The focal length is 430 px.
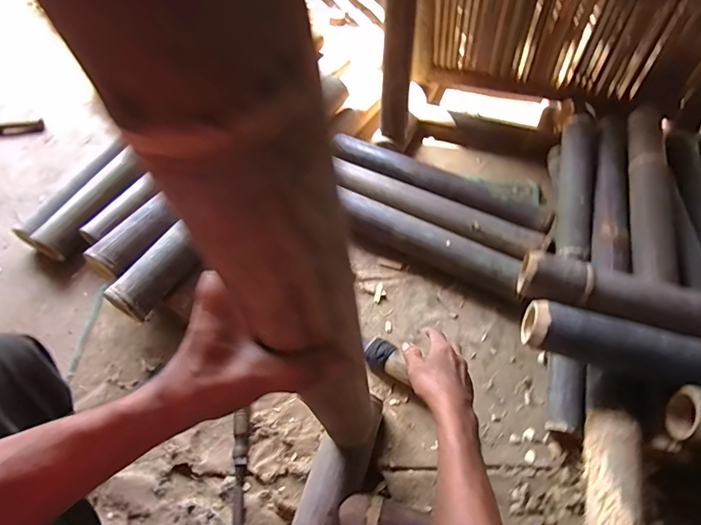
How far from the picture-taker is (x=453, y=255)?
0.82m

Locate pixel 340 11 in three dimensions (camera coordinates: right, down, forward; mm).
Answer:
(-45, -1152, 1950)

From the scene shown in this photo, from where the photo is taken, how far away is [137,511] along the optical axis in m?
0.65

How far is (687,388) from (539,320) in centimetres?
18.9

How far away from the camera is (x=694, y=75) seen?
34.43 inches

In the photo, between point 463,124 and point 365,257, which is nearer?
point 365,257

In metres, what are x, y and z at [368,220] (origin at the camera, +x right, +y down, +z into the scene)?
(0.037, -0.085, 0.862)

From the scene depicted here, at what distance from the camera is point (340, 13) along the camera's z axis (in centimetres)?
194.1

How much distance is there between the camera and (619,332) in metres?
0.57

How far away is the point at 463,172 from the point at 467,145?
10.0 centimetres

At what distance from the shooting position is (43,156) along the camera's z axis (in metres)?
1.15

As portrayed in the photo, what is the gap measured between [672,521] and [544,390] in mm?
229

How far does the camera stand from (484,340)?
0.79m

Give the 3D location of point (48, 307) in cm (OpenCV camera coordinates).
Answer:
(-62.1, 9.3, 87.7)

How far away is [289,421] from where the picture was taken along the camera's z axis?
2.368 feet

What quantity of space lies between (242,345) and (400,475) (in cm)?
50.4

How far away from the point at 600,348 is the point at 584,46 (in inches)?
28.42

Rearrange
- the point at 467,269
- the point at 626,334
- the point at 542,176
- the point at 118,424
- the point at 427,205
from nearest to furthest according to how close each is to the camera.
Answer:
the point at 118,424
the point at 626,334
the point at 467,269
the point at 427,205
the point at 542,176

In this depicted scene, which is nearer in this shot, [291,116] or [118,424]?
[291,116]

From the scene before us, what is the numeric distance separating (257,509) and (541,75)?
1088 mm

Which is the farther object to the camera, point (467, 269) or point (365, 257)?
point (365, 257)

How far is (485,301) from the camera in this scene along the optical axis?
2.639 feet

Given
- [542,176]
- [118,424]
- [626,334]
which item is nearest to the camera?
[118,424]
